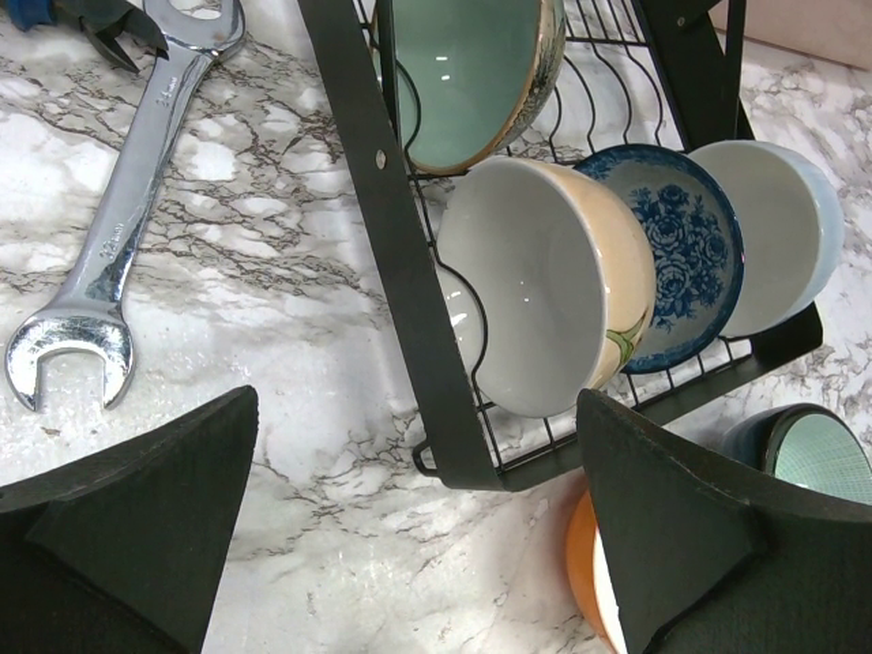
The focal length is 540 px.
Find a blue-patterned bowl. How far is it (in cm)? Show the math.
Pixel: (686, 214)
Edge pixels: (645, 145), (695, 355)
Span in pixels = sqrt((695 - 645)**2 + (355 - 145)**2) = 216 px
Real span ~ 10.9 cm
Distance = focal length * real span / span in pixels = 540 * 10.9 / 216 = 27.2 cm
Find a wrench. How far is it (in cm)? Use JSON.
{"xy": [83, 320], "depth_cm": 21.8}
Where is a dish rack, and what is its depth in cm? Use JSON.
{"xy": [649, 75], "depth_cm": 42.8}
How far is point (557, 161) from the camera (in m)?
0.371
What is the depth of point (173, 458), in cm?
10.1
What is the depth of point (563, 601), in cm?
30.2
